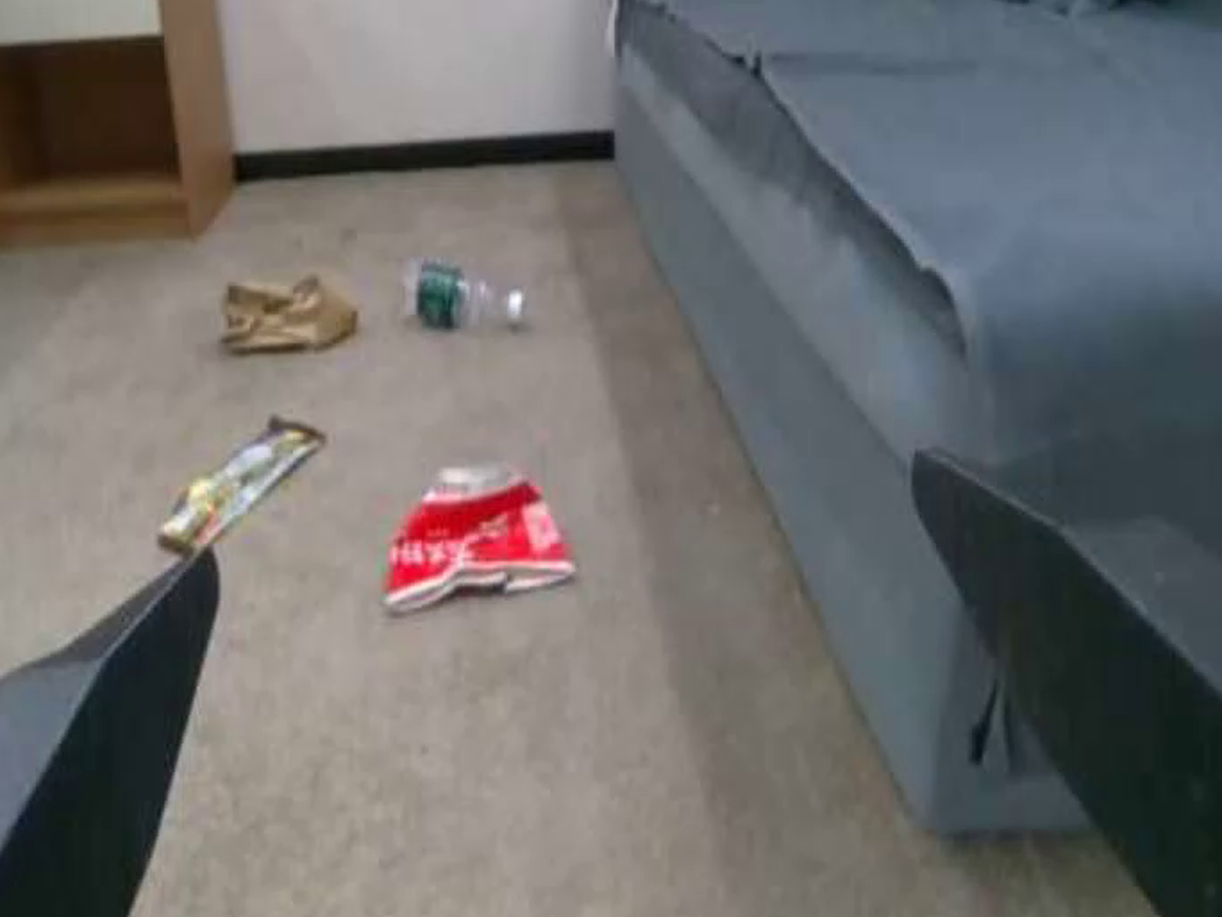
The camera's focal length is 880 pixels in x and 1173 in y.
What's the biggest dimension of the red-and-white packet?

14.6 cm

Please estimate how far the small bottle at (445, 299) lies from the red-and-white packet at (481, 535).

44.7 cm

